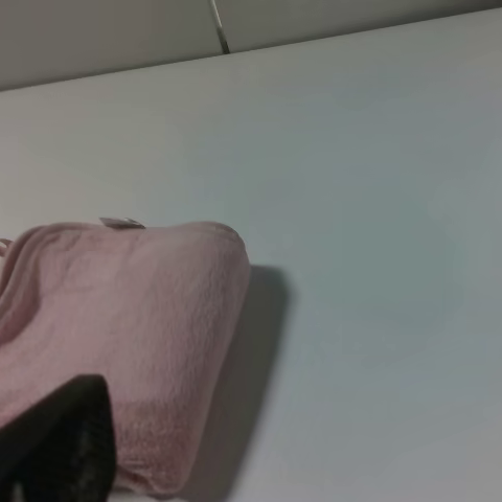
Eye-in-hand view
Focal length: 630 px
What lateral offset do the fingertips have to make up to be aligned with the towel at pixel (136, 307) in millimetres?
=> Left 122 mm.
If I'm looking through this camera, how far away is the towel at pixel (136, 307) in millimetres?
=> Around 384 mm.
